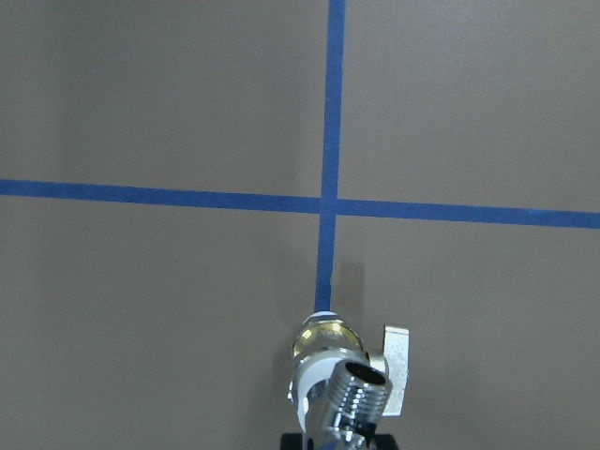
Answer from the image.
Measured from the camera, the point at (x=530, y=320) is 27.1 cm away.
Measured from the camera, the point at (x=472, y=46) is 26.0 cm away.
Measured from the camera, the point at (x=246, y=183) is 27.0 cm away.
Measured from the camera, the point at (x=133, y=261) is 27.5 cm away.
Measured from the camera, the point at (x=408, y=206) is 26.8 cm away.
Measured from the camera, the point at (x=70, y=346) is 28.0 cm away.
